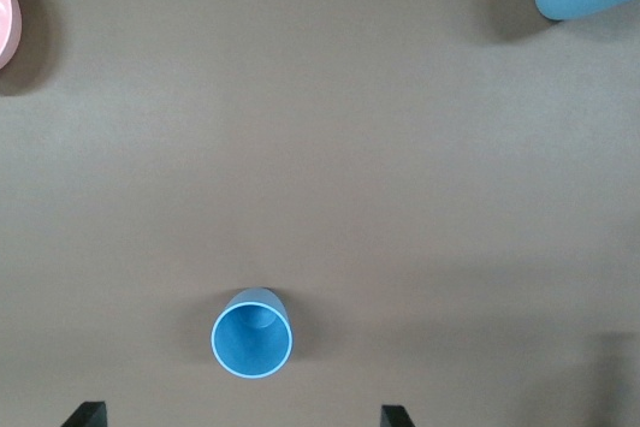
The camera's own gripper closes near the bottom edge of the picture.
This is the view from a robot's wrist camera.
How far the fingers are from the blue cup at 253,330?
(A) 38.4 cm
(B) 16.0 cm
(C) 24.8 cm
(D) 59.4 cm

A

